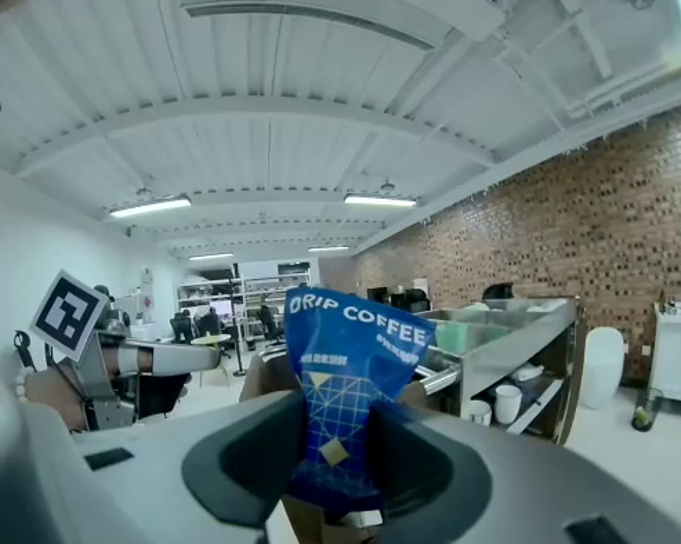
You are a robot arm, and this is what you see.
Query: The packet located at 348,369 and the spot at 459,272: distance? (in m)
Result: My estimate is 3.40 m.
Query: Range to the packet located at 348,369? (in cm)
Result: Estimated at 9 cm.
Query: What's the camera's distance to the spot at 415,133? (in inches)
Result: Estimated at 72 in.
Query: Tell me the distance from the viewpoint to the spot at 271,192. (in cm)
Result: It's about 296 cm away.
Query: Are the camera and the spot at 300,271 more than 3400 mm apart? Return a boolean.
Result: True
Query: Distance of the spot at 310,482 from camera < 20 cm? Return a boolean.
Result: True
